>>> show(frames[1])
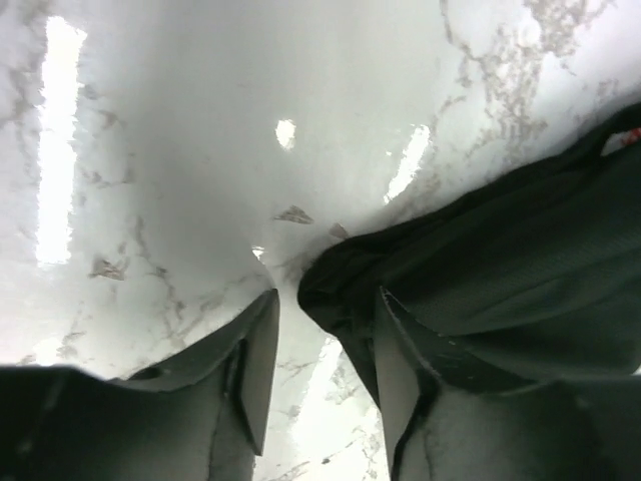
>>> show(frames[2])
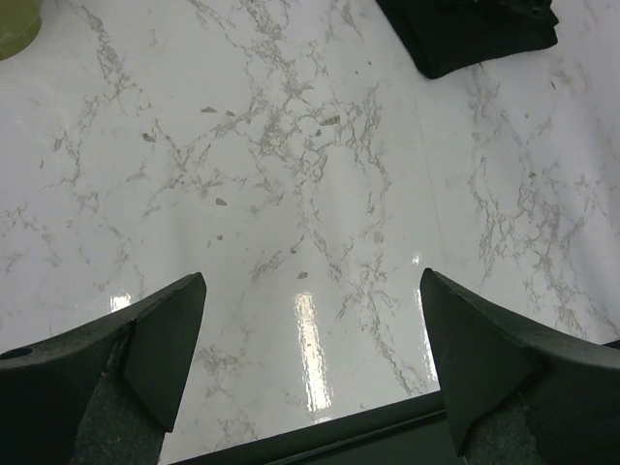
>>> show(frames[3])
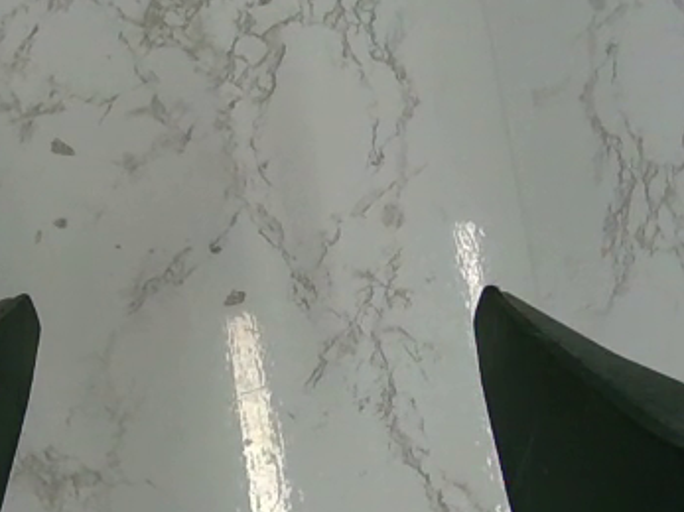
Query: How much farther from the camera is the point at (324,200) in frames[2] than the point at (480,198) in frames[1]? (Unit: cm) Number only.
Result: 22.7
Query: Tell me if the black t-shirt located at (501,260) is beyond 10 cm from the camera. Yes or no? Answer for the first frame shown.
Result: yes
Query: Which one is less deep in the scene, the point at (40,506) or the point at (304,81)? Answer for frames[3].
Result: point at (40,506)
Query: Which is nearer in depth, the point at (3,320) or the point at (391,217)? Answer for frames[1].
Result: point at (3,320)
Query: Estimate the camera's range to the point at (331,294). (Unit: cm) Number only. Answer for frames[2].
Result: 37.7
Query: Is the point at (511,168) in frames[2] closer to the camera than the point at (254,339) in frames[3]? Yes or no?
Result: no
